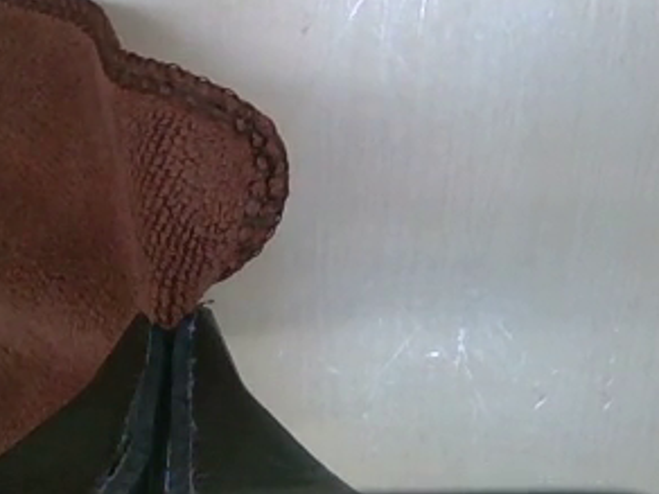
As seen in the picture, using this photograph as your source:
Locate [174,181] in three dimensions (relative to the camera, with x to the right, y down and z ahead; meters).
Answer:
(-0.024, -0.010, 0.139)

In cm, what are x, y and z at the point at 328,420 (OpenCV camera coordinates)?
(-0.1, 4.2, 22.2)

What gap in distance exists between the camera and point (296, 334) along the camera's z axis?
0.708 ft

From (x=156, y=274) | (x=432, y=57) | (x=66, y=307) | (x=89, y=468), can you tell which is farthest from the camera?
(x=432, y=57)

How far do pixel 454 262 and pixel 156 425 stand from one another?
0.131 m

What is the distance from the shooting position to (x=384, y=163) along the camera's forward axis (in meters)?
0.210

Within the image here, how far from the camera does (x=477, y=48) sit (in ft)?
0.679

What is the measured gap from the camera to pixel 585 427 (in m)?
0.231

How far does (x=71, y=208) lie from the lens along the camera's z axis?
0.582ft

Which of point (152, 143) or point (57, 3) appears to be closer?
point (152, 143)

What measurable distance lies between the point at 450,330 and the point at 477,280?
0.014 metres

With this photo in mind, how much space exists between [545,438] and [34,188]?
138 millimetres

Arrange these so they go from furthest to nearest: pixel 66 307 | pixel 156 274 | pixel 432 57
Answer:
1. pixel 432 57
2. pixel 66 307
3. pixel 156 274

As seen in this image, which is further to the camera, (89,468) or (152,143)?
(152,143)

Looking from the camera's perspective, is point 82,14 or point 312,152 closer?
point 82,14

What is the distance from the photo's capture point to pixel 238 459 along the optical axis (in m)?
0.086

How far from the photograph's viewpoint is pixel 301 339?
0.216m

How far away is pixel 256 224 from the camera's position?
14.3cm

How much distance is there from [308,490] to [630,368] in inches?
6.69

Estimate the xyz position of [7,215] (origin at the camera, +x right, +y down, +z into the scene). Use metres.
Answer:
(-0.067, -0.006, 0.179)

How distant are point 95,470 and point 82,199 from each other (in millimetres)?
104

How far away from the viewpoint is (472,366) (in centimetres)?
22.4

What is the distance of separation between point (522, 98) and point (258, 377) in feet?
0.295
